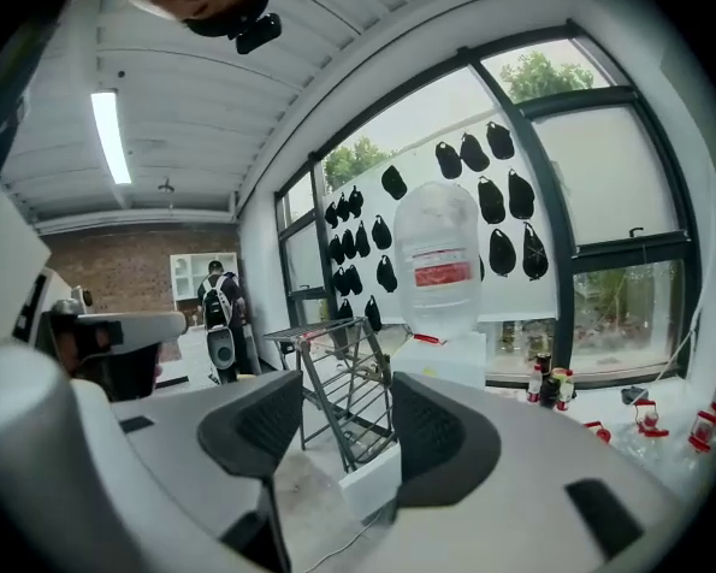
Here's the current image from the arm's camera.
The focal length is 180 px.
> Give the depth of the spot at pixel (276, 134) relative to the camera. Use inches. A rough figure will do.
That's 57 in.
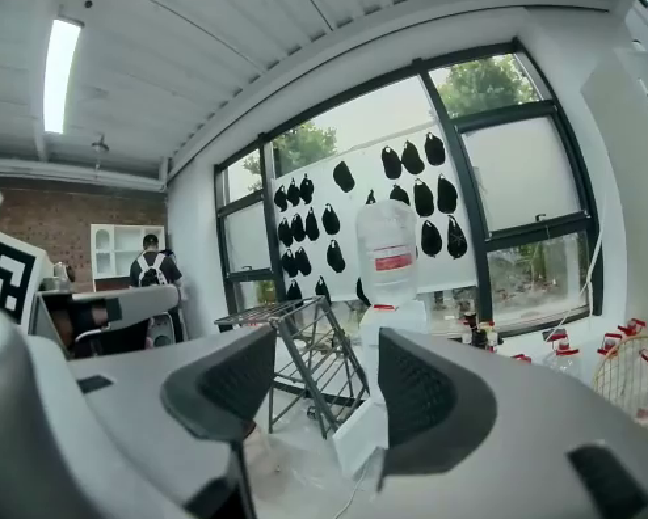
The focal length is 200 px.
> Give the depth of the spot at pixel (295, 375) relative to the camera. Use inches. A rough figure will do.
That's 62 in.
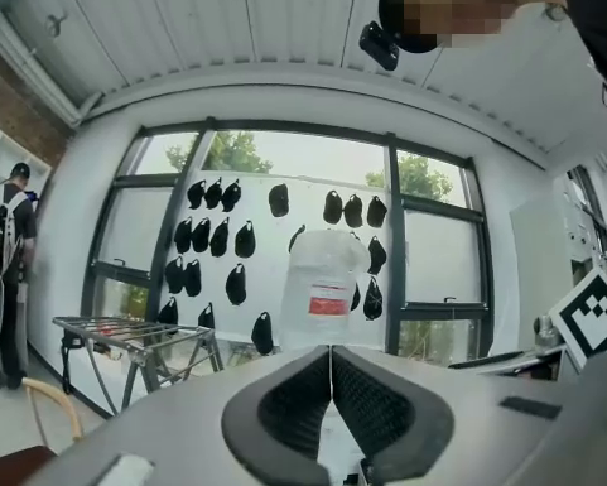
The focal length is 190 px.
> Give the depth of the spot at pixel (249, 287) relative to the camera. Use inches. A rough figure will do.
That's 49 in.
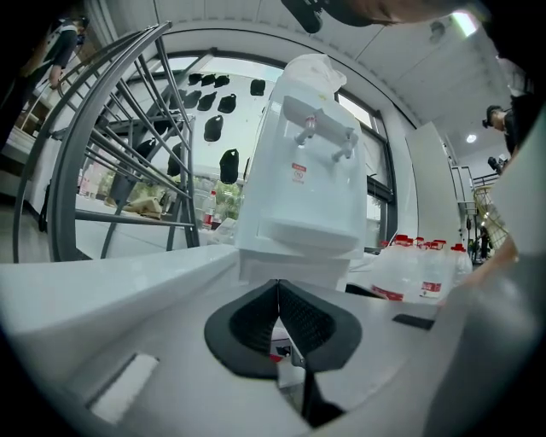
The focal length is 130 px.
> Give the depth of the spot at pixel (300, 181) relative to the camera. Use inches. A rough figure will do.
That's 10 in.
